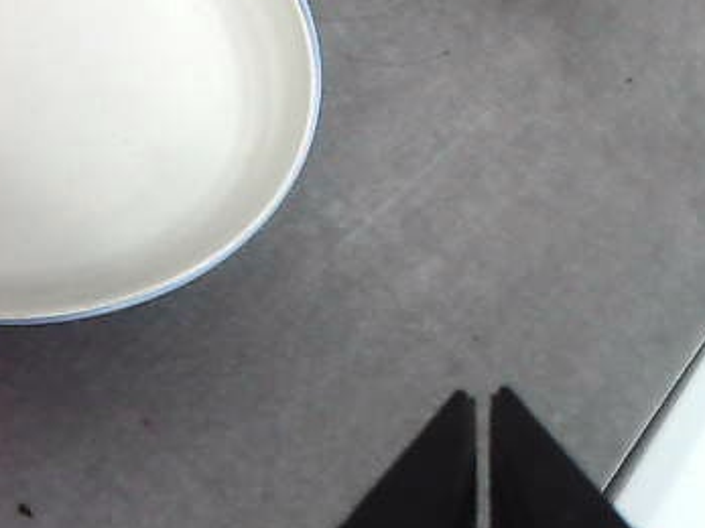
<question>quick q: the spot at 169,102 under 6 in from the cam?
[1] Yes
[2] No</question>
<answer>[2]</answer>
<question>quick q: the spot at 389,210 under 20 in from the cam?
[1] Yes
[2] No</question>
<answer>[1]</answer>
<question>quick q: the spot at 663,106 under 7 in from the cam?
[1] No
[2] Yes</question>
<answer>[1]</answer>
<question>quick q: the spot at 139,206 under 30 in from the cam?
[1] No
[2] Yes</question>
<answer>[2]</answer>
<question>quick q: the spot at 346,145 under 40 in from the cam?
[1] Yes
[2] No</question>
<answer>[1]</answer>
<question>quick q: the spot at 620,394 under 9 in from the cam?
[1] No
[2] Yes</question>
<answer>[1]</answer>
